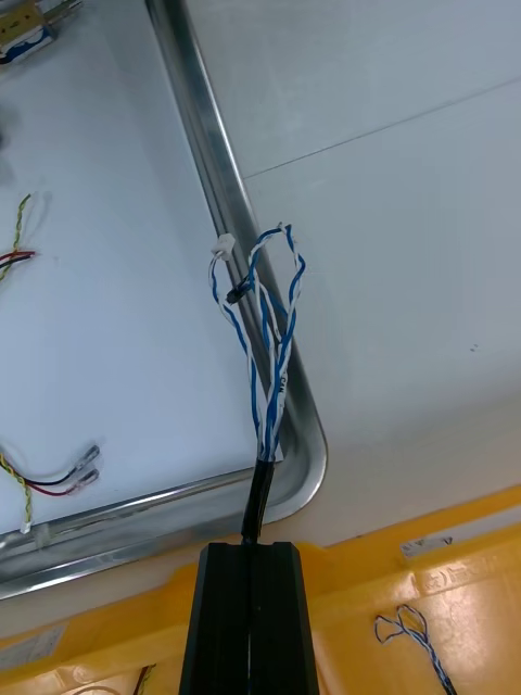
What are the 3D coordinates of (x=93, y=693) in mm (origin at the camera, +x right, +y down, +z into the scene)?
(-106, 233, 285)

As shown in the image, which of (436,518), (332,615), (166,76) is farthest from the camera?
(436,518)

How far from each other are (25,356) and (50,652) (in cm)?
16.9

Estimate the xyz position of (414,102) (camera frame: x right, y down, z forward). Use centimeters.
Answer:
(9.3, -14.0, 24.3)

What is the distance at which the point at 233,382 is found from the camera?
262 mm

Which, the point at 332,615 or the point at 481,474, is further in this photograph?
the point at 481,474

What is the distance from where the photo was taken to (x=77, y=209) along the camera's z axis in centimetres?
25.3

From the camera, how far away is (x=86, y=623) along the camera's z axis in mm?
264

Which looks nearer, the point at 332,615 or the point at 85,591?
the point at 332,615

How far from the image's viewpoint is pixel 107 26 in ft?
0.79

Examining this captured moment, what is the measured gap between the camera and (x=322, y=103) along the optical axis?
24.4 cm

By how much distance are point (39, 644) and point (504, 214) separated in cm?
37.6

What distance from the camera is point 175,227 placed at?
0.25 m

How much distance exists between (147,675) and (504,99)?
16.74 inches

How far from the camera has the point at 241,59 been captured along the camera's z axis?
24.3 centimetres

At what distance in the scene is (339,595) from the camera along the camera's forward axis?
0.682 feet

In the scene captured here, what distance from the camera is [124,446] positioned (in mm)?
269

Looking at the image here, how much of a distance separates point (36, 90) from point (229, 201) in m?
0.13

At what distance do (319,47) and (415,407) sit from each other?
218 millimetres

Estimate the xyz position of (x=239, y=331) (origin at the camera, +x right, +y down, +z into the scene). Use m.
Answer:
(-0.007, -0.009, 0.255)

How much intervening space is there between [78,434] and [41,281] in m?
0.10

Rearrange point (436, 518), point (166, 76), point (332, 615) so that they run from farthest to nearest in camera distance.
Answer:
point (436, 518) > point (166, 76) > point (332, 615)
